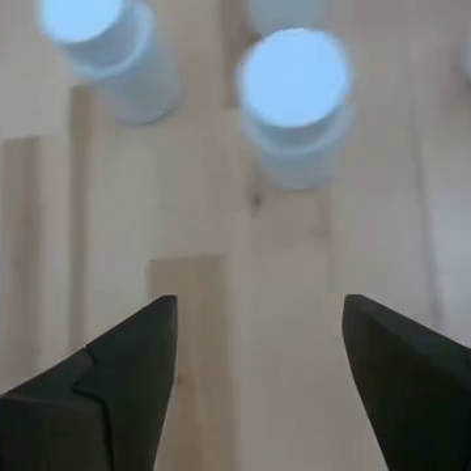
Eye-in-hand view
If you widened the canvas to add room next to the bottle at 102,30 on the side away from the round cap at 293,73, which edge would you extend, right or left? Left.
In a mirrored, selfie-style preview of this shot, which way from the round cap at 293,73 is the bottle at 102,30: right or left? Right.
